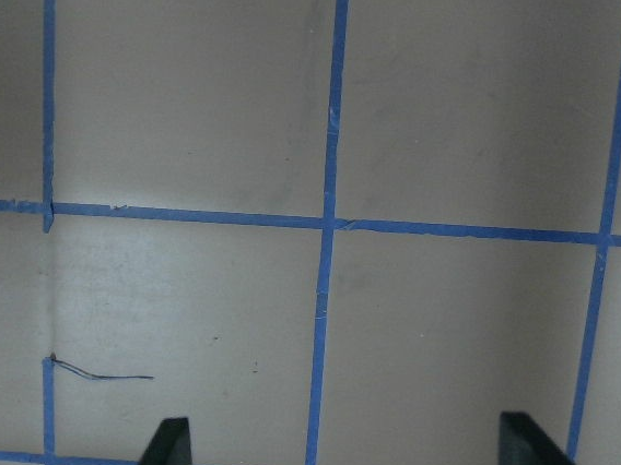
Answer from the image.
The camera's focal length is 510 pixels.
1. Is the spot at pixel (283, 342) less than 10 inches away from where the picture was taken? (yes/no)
No
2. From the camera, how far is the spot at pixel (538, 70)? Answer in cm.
42.6 centimeters
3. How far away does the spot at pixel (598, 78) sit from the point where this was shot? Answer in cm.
42.6 centimeters
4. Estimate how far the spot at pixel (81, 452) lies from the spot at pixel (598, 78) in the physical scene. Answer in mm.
567 millimeters
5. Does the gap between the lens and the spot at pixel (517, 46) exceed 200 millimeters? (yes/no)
Yes
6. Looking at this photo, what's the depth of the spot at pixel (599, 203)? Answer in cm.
43.9 centimeters
